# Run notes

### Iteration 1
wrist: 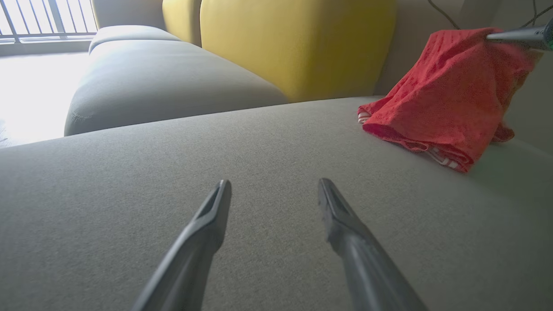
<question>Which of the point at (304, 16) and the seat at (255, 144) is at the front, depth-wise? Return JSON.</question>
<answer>{"estimate": "seat at (255, 144)"}</answer>
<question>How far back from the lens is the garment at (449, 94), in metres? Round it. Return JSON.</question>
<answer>{"estimate_m": 0.30}</answer>
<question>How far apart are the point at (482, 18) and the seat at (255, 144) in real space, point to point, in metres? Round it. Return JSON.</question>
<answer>{"estimate_m": 0.84}</answer>
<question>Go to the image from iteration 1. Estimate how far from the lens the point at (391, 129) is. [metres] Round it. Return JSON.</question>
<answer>{"estimate_m": 0.33}</answer>
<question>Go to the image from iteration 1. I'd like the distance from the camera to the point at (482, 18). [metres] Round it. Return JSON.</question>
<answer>{"estimate_m": 0.63}</answer>

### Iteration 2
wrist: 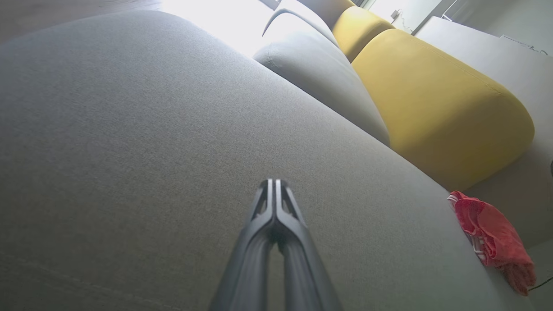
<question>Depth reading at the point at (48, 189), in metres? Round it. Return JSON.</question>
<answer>{"estimate_m": 0.14}</answer>
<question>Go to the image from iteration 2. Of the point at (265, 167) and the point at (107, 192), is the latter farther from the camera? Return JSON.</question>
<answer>{"estimate": false}</answer>
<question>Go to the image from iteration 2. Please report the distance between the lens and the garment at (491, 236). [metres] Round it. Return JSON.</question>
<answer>{"estimate_m": 0.42}</answer>
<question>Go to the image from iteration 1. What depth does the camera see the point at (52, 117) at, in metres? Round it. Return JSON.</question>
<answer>{"estimate_m": 1.10}</answer>
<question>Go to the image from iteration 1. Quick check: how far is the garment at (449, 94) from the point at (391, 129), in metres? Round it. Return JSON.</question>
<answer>{"estimate_m": 0.09}</answer>
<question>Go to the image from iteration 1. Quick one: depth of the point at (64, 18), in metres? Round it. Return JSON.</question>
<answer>{"estimate_m": 2.37}</answer>
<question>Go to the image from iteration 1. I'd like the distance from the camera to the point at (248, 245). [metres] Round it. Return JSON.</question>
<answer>{"estimate_m": 0.17}</answer>
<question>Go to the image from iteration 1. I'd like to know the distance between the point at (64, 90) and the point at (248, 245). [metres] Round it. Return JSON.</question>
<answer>{"estimate_m": 1.98}</answer>
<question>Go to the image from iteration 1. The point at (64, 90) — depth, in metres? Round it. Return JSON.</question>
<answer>{"estimate_m": 1.42}</answer>
